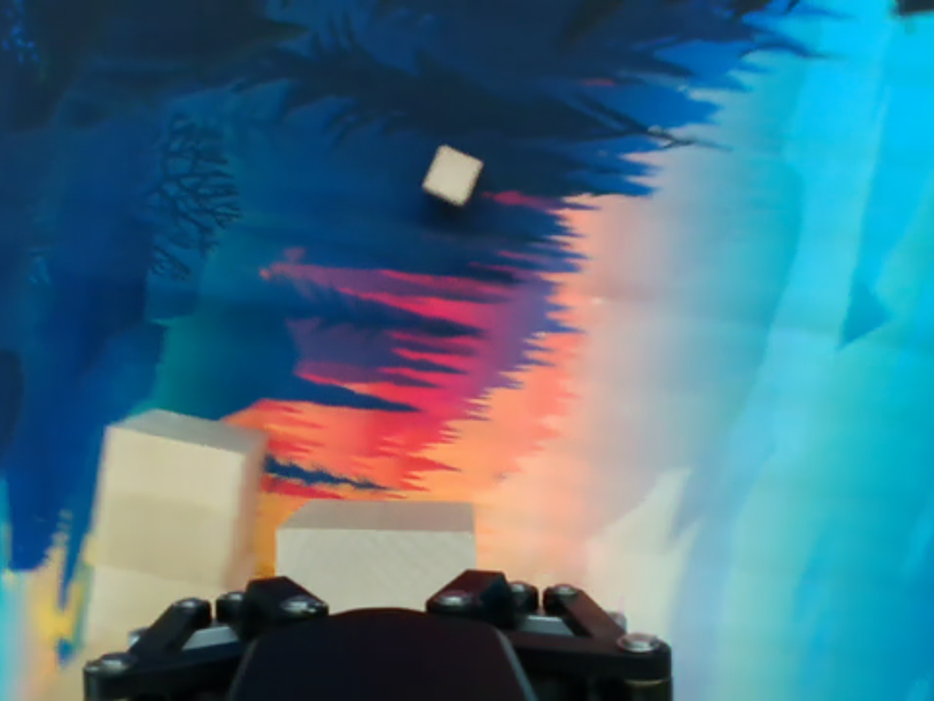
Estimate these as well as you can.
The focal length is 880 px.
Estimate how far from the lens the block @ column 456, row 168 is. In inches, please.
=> 15.9 in
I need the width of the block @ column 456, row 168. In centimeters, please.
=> 2.2 cm
